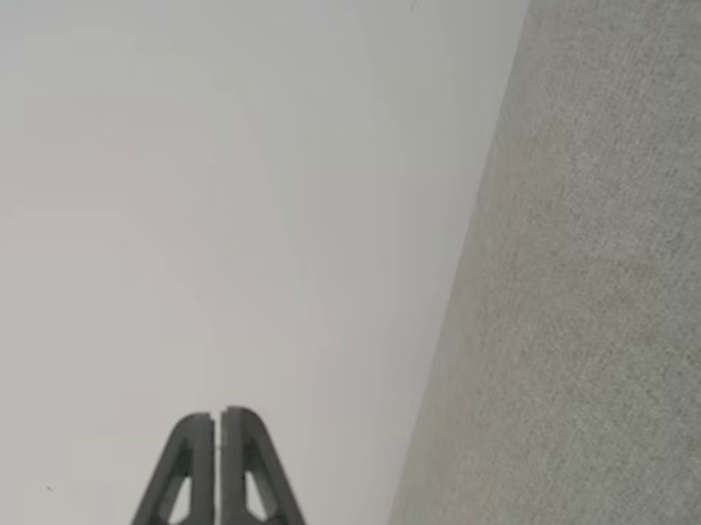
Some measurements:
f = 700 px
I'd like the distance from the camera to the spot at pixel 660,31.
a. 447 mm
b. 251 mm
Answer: b
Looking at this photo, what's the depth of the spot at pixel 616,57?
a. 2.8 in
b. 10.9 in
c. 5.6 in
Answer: b
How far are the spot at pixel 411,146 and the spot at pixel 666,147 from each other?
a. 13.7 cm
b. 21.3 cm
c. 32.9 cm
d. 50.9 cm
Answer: c
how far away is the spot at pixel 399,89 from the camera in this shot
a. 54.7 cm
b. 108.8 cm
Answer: a
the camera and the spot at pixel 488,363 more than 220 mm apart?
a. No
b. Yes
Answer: b
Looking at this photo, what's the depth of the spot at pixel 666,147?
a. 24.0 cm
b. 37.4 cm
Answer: a
